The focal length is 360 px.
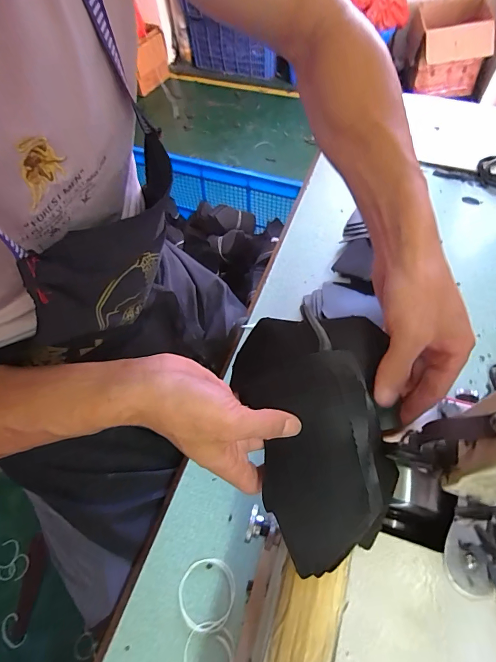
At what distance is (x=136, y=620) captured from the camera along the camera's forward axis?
358 millimetres

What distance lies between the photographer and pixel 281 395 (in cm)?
29.6

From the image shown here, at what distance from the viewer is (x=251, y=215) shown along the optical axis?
117.9 centimetres

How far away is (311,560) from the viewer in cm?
25.3

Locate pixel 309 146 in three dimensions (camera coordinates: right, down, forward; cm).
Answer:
(35.4, -105.7, 207.0)

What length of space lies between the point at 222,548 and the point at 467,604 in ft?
0.760

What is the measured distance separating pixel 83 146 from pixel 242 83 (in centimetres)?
273.0

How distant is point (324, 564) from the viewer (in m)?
0.252

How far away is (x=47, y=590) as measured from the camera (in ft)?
3.593

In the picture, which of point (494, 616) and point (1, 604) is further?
point (1, 604)

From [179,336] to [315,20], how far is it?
1.106 feet

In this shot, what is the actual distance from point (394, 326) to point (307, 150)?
2.108 meters

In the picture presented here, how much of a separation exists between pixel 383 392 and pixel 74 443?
0.351 meters

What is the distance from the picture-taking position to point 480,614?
24.1 centimetres

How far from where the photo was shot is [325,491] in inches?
10.52

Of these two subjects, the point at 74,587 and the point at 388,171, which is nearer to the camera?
the point at 388,171

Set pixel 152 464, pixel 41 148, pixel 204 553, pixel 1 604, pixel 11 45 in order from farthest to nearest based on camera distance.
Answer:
1. pixel 1 604
2. pixel 152 464
3. pixel 204 553
4. pixel 41 148
5. pixel 11 45

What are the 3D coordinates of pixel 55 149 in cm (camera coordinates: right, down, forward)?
(-10.9, -10.3, 20.5)

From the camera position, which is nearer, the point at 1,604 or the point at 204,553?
the point at 204,553

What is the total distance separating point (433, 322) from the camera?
0.247m

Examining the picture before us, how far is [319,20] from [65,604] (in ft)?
4.796

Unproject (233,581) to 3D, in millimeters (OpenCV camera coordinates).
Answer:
(-15, 258, 371)

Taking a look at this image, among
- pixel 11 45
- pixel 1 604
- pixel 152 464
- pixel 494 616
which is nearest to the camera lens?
pixel 11 45
